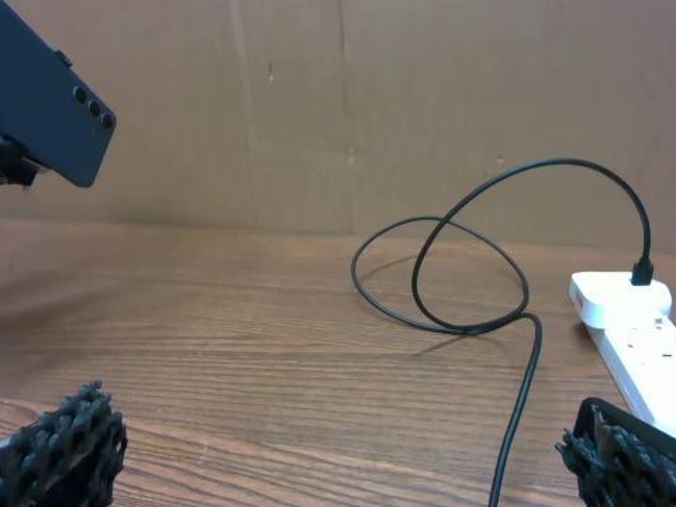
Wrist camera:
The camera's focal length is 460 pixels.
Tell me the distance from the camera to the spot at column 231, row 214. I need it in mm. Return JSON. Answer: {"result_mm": 706}
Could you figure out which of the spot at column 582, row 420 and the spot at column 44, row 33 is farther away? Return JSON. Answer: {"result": "spot at column 44, row 33"}
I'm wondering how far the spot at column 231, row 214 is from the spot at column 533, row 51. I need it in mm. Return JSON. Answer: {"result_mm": 463}
